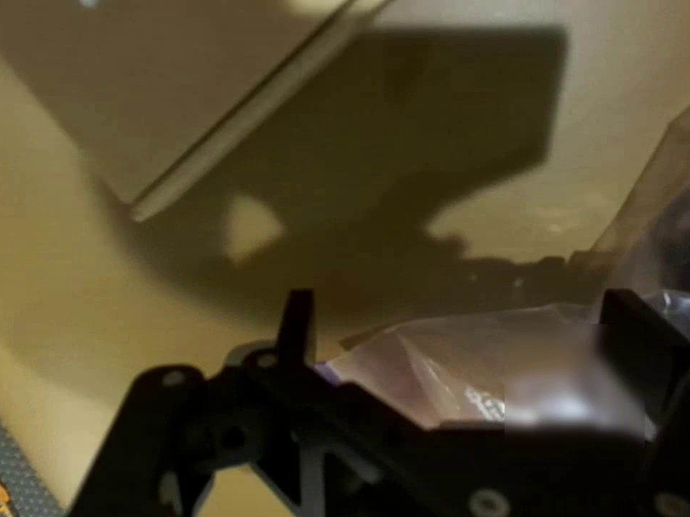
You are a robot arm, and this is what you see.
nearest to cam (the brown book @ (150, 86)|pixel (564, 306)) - the brown book @ (150, 86)
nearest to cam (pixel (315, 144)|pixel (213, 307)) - pixel (315, 144)
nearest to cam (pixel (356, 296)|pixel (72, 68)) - pixel (72, 68)
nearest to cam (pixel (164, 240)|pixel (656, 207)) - pixel (656, 207)
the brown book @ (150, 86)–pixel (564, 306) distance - 16.7 cm
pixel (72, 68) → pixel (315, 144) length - 8.2 cm
